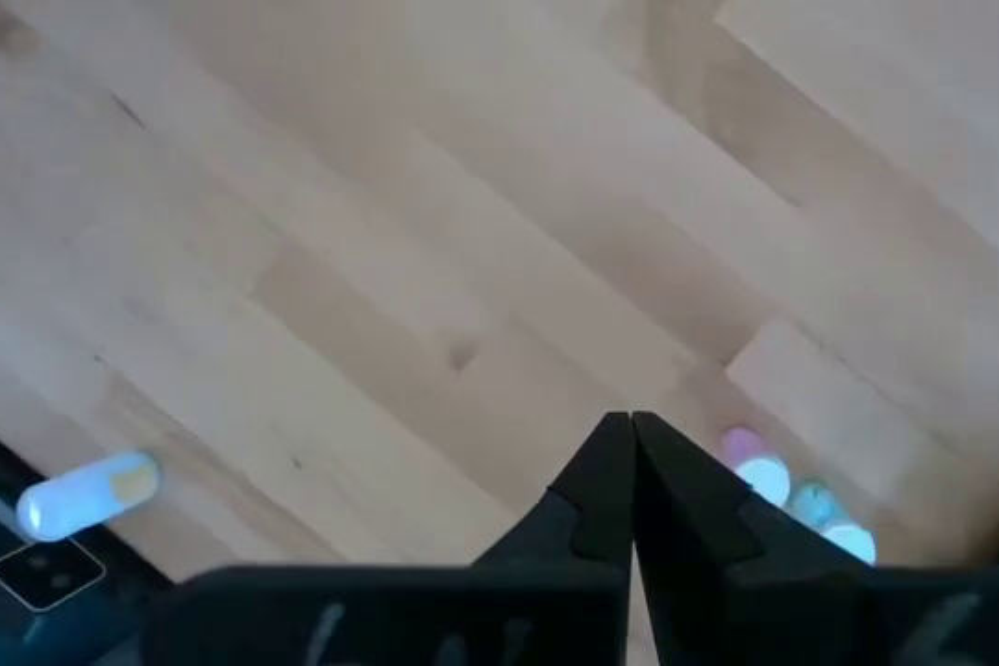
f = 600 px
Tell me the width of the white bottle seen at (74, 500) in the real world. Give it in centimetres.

3 centimetres.

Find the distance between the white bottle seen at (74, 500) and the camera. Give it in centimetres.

32 centimetres.

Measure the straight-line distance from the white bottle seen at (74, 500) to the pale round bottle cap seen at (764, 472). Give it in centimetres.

37 centimetres.

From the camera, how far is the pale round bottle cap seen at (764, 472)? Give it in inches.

11 inches.

